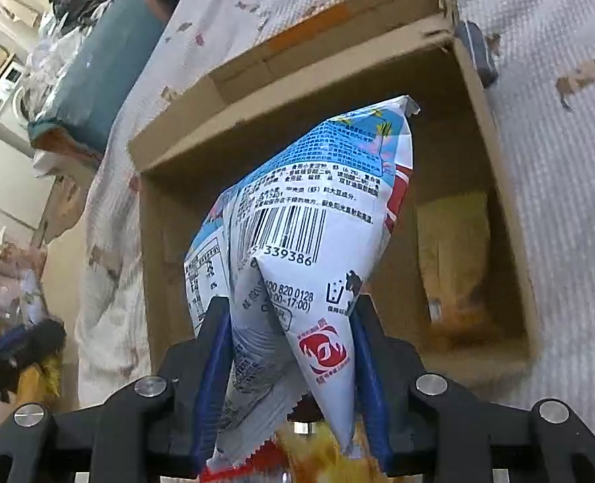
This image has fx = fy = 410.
The surface at [406, 144] sits 12.4 centimeters from the camera.
The surface at [345, 477] sits 20.5 centimeters from the camera.
From where the picture was taken, the surface at [379, 234] is about 11.4 centimeters away.
